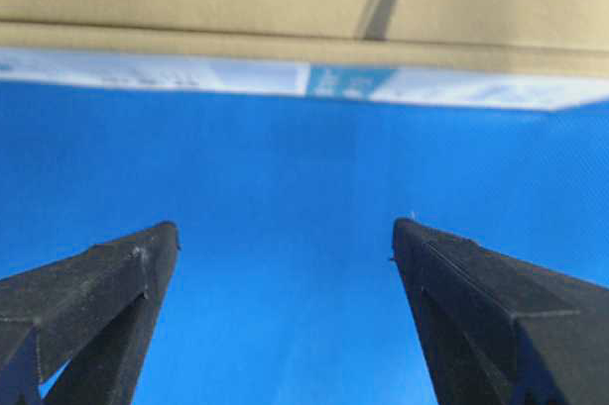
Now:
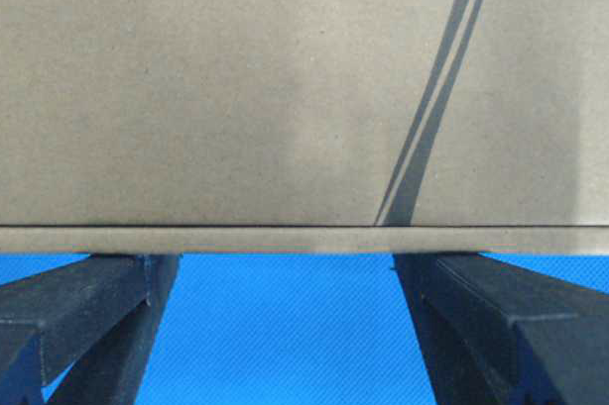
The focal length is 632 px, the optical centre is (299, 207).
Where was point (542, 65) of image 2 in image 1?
out of view
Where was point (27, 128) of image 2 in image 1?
out of view
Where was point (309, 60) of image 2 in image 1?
out of view
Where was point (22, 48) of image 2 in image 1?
out of view
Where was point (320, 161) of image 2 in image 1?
out of view
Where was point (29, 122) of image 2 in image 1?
out of view
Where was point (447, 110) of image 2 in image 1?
out of view
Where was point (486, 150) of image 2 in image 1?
out of view
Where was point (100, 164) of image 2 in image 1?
out of view
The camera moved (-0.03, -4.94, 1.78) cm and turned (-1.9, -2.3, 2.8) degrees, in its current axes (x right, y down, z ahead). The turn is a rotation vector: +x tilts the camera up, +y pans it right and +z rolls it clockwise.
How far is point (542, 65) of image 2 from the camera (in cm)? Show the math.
Same point in image 1: out of view, so can't triangulate
Depth by eye ≈ 12.0 cm
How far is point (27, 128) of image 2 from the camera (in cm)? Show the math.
Same point in image 1: out of view, so can't triangulate
Depth by eye ≈ 12.3 cm
